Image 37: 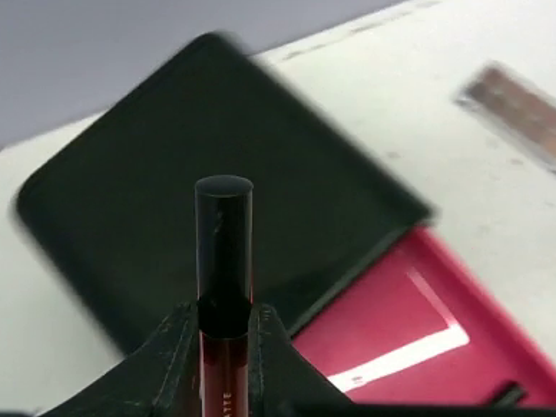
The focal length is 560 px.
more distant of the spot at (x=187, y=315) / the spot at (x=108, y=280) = spot at (x=108, y=280)
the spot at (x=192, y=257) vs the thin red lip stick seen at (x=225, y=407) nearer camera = thin red lip stick seen at (x=225, y=407)
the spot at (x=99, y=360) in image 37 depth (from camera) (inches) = 18.8
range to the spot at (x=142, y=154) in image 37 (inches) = 13.5
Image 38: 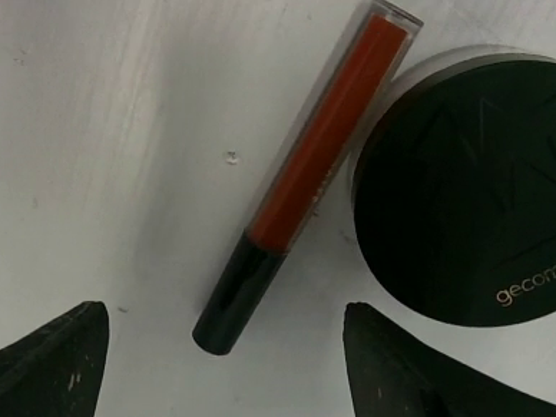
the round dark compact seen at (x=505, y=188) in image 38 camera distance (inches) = 4.8
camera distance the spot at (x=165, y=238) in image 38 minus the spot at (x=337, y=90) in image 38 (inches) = 1.0
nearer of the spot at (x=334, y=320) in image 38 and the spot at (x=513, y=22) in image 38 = spot at (x=513, y=22) in image 38
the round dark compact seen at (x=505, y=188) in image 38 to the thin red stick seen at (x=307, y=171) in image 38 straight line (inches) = 1.8
